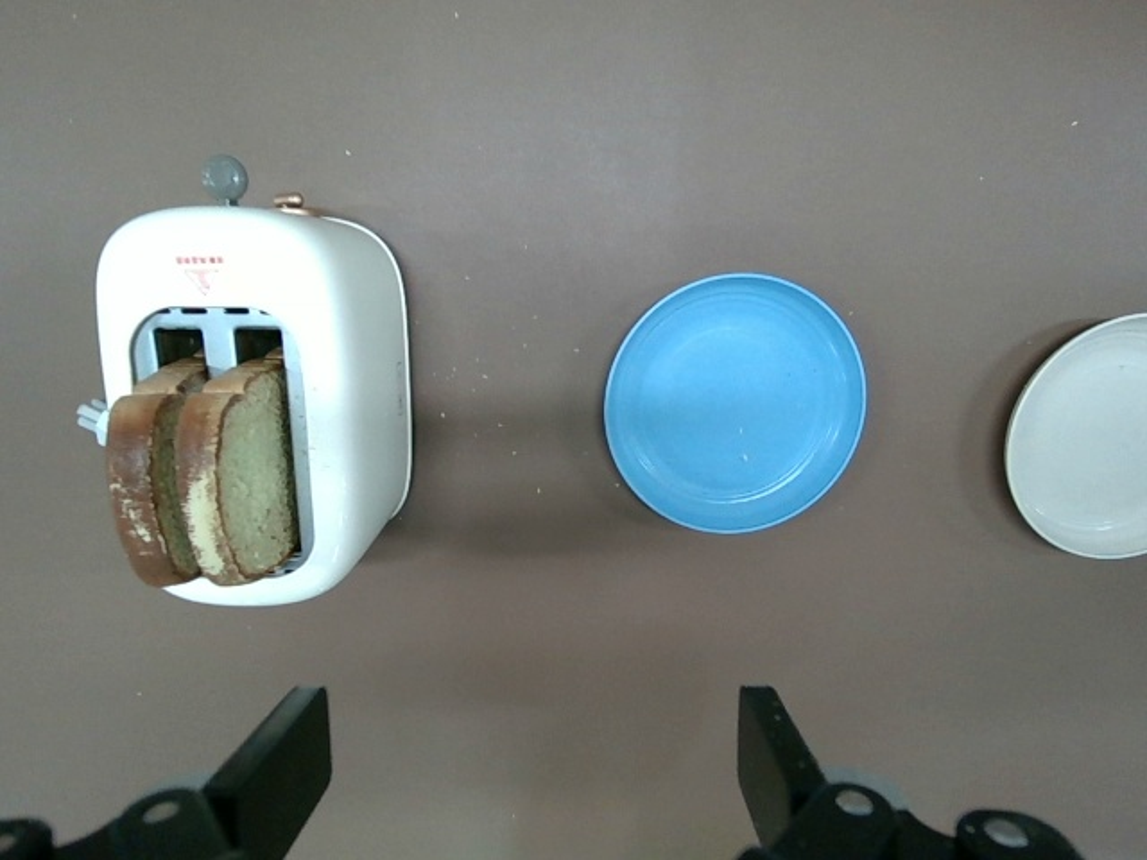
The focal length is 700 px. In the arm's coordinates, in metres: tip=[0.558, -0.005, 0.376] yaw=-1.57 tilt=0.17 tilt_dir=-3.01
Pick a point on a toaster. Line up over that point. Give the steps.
Toaster: pixel (228, 282)
Going straight down, the gripper lands at: (554, 390)
Offset right in the picture ≈ -0.163 m
Offset up in the picture ≈ 0.091 m
Picture right, in the arm's axes = (cos(yaw), sin(yaw)) = (cos(-1.57), sin(-1.57)) = (0.001, -1.000)
Picture up, in the arm's axes = (-sin(yaw), cos(yaw)) = (1.000, 0.001)
Move = offset right × picture right + offset up × picture up = -0.163 × (0.001, -1.000) + 0.091 × (1.000, 0.001) = (0.091, 0.163) m
Goal = tip + move = (0.558, -0.005) + (0.091, 0.163) = (0.649, 0.158) m
Distance to move = √(0.091² + 0.163²) = 0.187 m
Already lined up (within 0.02 m)? 0.187 ≥ 0.02, so no
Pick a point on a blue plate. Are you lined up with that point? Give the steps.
Blue plate: pixel (735, 389)
Going straight down, the gripper lands at: (554, 390)
Offset right in the picture ≈ 0.140 m
Offset up in the picture ≈ -0.001 m
Picture right, in the arm's axes = (cos(yaw), sin(yaw)) = (cos(-1.57), sin(-1.57)) = (0.001, -1.000)
Picture up, in the arm's axes = (-sin(yaw), cos(yaw)) = (1.000, 0.001)
Move = offset right × picture right + offset up × picture up = 0.140 × (0.001, -1.000) + (-0.001) × (1.000, 0.001) = (-0.001, -0.140) m
Goal = tip + move = (0.558, -0.005) + (-0.001, -0.140) = (0.557, -0.145) m
Distance to move = √((-0.001)² + (-0.140)²) = 0.140 m
Lined up (within 0.02 m)? 0.140 ≥ 0.02, so no
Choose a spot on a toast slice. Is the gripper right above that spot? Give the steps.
Toast slice: pixel (233, 439)
Going straight down, the gripper lands at: (554, 390)
Offset right in the picture ≈ -0.149 m
Offset up in the picture ≈ 0.020 m (measured parallel to the ground, though from here the point appears below the landing spot)
Picture right, in the arm's axes = (cos(yaw), sin(yaw)) = (cos(-1.57), sin(-1.57)) = (0.001, -1.000)
Picture up, in the arm's axes = (-sin(yaw), cos(yaw)) = (1.000, 0.001)
Move = offset right × picture right + offset up × picture up = -0.149 × (0.001, -1.000) + 0.020 × (1.000, 0.001) = (0.020, 0.149) m
Goal = tip + move = (0.558, -0.005) + (0.020, 0.149) = (0.578, 0.144) m
Distance to move = √(0.020² + 0.149²) = 0.150 m
Lined up (within 0.02 m)? 0.150 ≥ 0.02, so no
